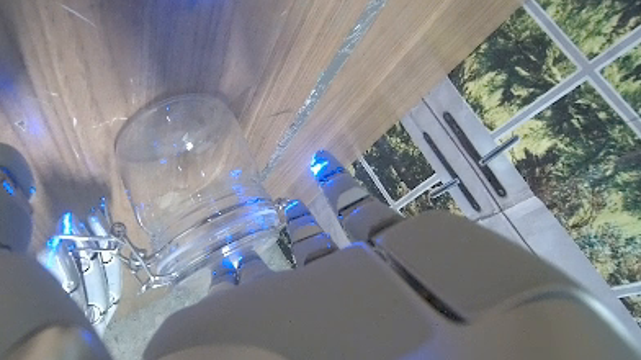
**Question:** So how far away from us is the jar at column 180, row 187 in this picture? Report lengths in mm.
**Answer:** Depth: 167 millimeters.

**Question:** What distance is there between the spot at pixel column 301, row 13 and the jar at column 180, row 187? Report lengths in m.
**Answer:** 0.110 meters

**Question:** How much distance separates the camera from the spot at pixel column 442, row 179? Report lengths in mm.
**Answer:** 579 millimeters.

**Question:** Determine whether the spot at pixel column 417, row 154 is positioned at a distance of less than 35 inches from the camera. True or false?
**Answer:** True

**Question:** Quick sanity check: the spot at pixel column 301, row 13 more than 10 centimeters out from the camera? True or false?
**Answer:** True

